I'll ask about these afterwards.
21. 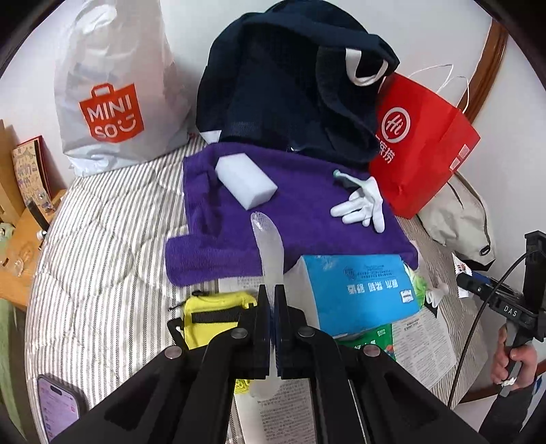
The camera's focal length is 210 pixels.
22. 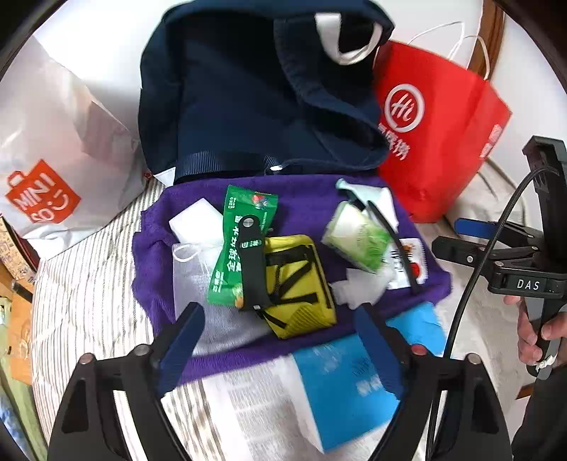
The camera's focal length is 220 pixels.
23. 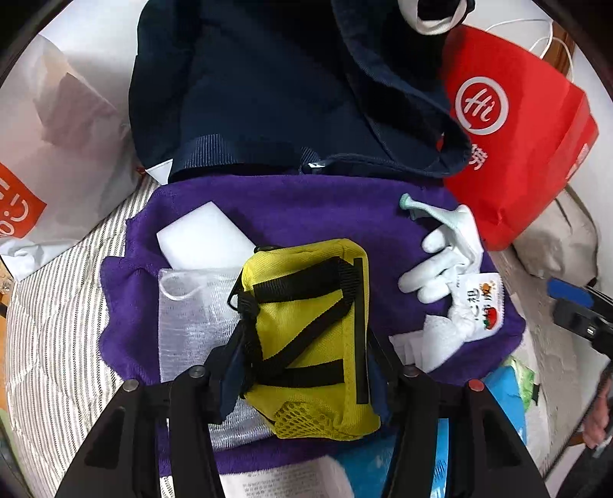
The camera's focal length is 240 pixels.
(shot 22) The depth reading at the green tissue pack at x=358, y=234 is 9.0 inches.
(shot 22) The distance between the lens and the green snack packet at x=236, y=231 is 8.2 inches.
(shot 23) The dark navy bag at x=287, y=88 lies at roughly 7.8 inches from the camera.
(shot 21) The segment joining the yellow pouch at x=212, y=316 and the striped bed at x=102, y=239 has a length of 7.1 inches.
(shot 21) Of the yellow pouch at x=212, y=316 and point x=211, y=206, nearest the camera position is the yellow pouch at x=212, y=316.
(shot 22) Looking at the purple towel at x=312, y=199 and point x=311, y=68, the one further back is the purple towel at x=312, y=199.
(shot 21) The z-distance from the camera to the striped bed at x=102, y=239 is 8.2 inches.
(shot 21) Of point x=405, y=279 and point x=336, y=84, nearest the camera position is point x=405, y=279.
